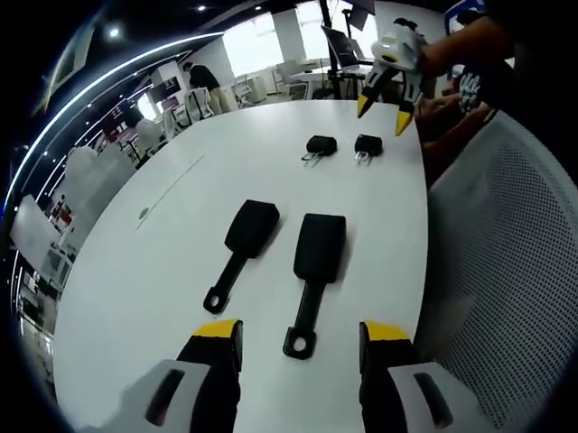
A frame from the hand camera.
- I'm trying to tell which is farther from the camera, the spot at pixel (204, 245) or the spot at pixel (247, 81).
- The spot at pixel (247, 81)
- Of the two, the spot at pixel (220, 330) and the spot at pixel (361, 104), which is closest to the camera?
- The spot at pixel (220, 330)
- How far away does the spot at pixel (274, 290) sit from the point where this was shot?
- 203 millimeters
